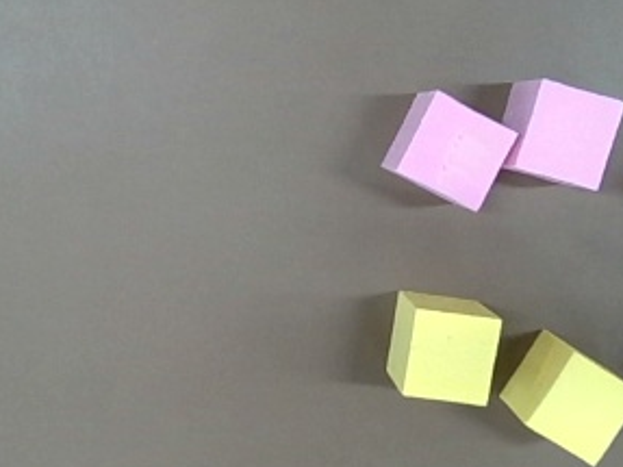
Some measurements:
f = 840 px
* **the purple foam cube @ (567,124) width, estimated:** 7 cm
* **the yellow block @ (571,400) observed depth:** 58 cm
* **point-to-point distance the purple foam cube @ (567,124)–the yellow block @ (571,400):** 19 cm
